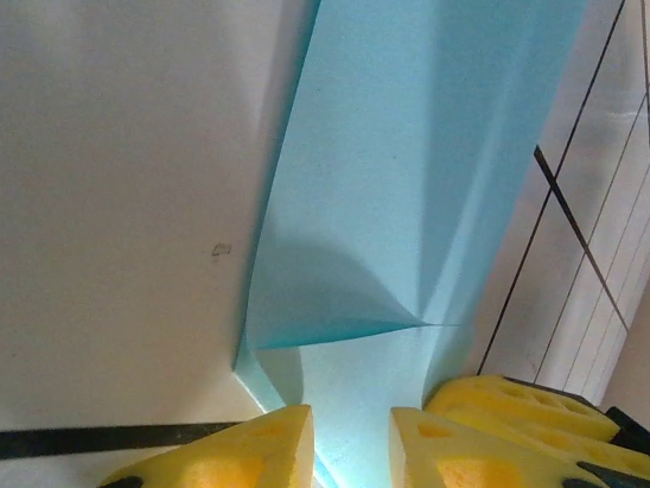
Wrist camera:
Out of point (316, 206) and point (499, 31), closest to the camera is point (316, 206).
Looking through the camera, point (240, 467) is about 0.071 meters away.
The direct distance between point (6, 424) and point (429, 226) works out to 0.095 meters.
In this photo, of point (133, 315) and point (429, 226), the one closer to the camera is point (133, 315).
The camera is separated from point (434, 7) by 0.097 meters.
